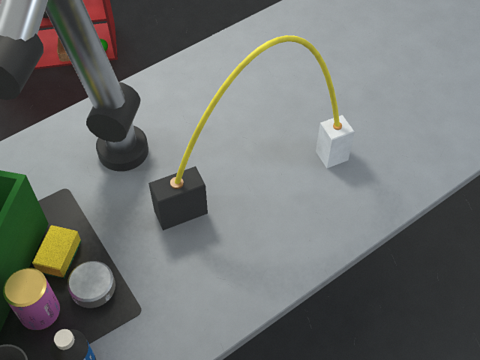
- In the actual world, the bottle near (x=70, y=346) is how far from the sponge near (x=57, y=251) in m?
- Around 0.24 metres.
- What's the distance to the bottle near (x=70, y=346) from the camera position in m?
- Around 1.04 metres.
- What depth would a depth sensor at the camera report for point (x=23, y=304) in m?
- Around 1.09 metres.
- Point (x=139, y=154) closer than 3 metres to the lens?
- Yep.
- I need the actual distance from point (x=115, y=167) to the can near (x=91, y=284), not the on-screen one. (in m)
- Around 0.29 metres.
